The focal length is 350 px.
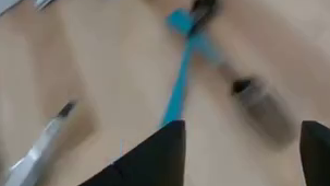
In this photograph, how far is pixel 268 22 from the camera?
0.895ft

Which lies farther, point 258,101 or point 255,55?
point 255,55

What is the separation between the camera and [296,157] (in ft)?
0.675

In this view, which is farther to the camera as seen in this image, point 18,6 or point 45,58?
point 18,6

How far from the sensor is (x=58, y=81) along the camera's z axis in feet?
1.165

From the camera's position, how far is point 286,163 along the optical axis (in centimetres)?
20.7

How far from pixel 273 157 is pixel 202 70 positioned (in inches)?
3.73

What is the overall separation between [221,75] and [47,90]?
0.583 ft

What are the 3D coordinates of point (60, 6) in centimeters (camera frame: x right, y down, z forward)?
(-12.2, -10.3, 43.6)

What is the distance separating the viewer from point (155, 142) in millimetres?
88

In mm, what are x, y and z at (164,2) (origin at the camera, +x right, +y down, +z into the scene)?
(0, -89, 348)

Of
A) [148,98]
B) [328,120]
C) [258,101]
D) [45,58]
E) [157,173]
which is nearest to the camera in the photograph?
[157,173]

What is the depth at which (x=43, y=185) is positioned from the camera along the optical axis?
0.291 meters

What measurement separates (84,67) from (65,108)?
0.057m

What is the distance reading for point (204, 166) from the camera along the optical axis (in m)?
0.233

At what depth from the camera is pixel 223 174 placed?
0.732ft

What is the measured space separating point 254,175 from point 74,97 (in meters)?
0.184

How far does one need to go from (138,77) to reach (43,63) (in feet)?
0.417

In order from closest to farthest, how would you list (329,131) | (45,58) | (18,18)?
1. (329,131)
2. (45,58)
3. (18,18)

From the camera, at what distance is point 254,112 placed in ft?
0.775

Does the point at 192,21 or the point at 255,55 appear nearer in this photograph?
the point at 255,55

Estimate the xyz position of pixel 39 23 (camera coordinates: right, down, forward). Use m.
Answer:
(-0.145, -0.082, 0.434)

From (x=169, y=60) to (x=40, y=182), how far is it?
0.452 feet
